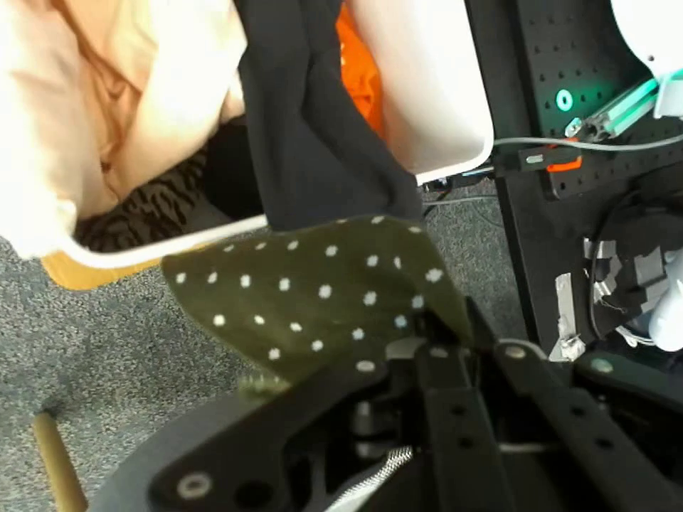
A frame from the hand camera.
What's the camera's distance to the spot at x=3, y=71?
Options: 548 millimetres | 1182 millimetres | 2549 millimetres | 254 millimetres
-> 254 millimetres
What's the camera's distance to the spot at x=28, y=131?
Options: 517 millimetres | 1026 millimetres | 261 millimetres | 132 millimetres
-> 261 millimetres
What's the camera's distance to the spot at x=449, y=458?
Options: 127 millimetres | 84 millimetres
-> 84 millimetres
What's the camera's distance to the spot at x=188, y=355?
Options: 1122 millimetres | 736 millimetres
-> 1122 millimetres
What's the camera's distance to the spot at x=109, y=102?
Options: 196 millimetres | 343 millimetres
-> 343 millimetres
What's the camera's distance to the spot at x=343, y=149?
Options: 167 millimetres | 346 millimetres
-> 346 millimetres
